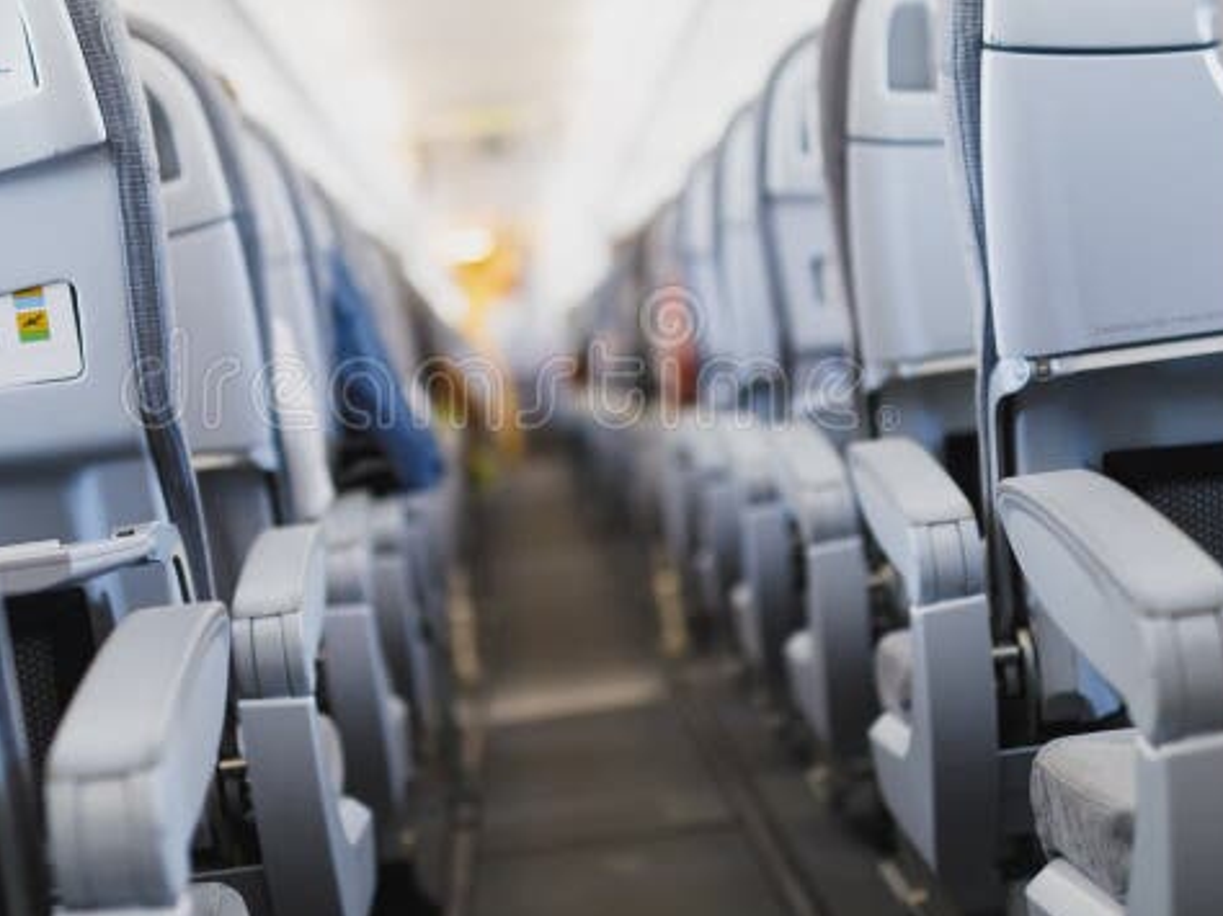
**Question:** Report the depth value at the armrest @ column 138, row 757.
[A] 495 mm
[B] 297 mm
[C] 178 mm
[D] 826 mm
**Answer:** [D] 826 mm

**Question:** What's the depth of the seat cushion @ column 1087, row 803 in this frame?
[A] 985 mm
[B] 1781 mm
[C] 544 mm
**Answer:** [A] 985 mm

